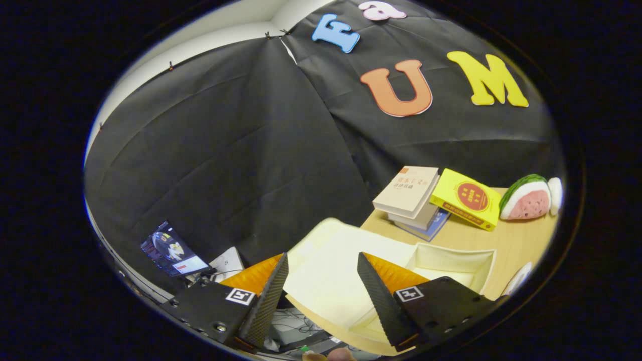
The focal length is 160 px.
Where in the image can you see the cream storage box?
(453, 266)

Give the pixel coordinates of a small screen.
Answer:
(173, 250)

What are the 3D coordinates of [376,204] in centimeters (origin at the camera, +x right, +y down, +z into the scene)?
(18.2, 9.1, 55.7)

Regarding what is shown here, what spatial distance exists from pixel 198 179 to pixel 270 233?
0.517 metres

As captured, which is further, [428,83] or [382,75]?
[382,75]

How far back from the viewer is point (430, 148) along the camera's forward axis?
627mm

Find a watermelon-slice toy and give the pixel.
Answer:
(527, 198)

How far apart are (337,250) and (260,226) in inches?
18.62

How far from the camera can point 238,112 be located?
0.658m

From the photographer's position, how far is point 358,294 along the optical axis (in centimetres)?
34.7

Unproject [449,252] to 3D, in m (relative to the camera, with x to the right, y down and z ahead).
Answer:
(0.249, 0.161, 0.221)

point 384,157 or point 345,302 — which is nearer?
point 345,302

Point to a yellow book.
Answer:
(466,199)

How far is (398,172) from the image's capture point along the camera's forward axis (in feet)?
2.751

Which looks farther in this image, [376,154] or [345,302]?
[376,154]

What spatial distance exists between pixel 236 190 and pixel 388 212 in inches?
27.56

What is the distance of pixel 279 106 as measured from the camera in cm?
74.7

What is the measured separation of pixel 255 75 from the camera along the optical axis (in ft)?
2.109

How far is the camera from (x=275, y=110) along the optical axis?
29.27 inches

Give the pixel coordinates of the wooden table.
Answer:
(507, 238)

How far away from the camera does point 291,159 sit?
0.826 meters

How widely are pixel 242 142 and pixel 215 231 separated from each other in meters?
0.567
